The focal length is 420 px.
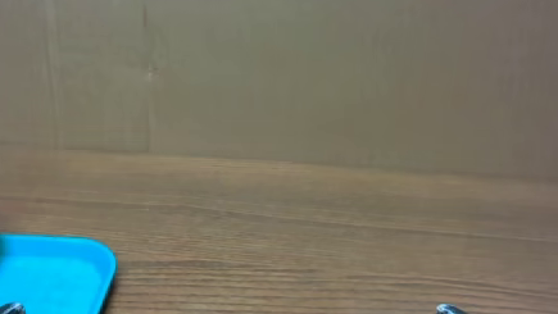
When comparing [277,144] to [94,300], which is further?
[277,144]

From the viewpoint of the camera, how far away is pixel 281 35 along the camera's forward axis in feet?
1.865

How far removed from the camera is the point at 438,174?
637 mm

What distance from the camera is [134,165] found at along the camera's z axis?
0.578 meters

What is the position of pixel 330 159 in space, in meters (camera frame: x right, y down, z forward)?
(0.075, 0.004, 0.639)

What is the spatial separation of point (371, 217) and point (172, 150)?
0.309m

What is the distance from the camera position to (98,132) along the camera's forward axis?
2.018 ft

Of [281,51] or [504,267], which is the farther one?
[281,51]

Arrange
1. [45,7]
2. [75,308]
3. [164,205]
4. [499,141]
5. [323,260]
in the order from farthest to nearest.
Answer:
[499,141]
[45,7]
[164,205]
[323,260]
[75,308]

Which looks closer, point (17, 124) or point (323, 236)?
point (323, 236)

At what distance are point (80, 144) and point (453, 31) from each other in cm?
55.4

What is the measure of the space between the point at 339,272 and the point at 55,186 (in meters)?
0.364

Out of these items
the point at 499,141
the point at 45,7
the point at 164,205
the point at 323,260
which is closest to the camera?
the point at 323,260

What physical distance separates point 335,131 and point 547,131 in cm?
29.0

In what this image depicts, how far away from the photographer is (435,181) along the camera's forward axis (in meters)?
0.613

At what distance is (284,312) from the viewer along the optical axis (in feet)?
1.140

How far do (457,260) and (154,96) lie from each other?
439 mm

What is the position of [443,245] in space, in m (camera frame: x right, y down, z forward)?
(0.174, 0.095, 0.465)

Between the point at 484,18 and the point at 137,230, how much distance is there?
500 mm

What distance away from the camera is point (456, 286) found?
40.2 cm

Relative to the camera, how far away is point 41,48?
565 millimetres

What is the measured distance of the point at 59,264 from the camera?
1.192 feet

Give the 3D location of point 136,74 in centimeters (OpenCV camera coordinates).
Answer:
(-20.5, -11.8, 58.4)
